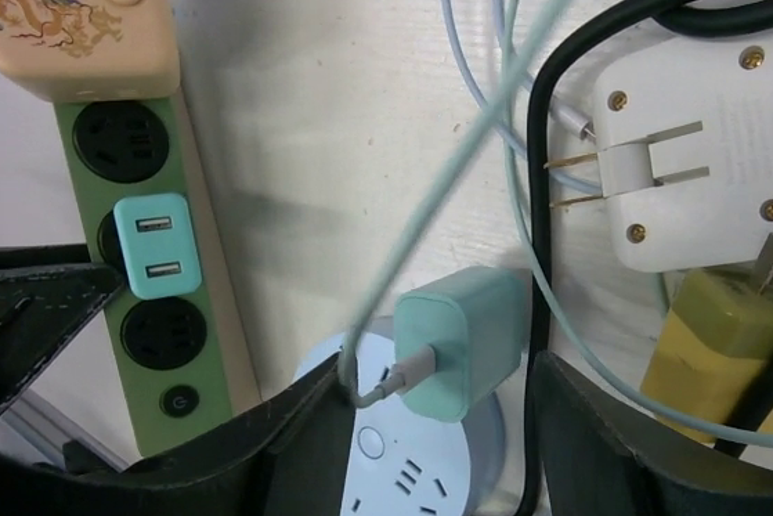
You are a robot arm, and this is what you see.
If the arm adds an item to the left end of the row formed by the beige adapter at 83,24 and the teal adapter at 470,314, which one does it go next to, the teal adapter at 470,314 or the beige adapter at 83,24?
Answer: The beige adapter
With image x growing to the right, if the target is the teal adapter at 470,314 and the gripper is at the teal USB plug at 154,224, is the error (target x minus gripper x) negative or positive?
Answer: Positive
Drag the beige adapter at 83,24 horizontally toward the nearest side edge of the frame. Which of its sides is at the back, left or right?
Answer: Right
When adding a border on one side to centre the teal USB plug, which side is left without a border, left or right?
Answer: Right
